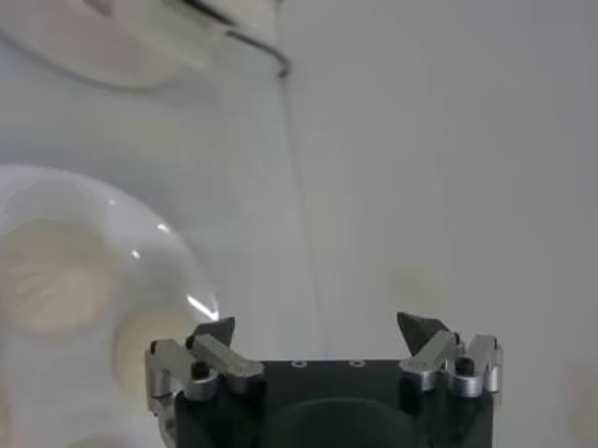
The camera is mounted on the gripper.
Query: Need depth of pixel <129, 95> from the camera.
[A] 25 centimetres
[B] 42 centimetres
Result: [B] 42 centimetres
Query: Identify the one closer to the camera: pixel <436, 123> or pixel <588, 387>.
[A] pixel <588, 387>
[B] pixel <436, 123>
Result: [A] pixel <588, 387>
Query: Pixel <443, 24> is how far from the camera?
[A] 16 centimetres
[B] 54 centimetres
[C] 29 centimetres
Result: [B] 54 centimetres
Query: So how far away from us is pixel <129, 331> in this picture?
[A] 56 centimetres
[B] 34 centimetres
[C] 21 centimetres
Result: [B] 34 centimetres
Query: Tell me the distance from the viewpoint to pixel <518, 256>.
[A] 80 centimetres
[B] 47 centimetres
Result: [B] 47 centimetres
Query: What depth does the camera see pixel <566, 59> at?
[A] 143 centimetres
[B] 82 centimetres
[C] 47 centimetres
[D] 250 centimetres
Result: [C] 47 centimetres
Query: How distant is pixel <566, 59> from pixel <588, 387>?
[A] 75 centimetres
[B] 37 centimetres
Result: [B] 37 centimetres
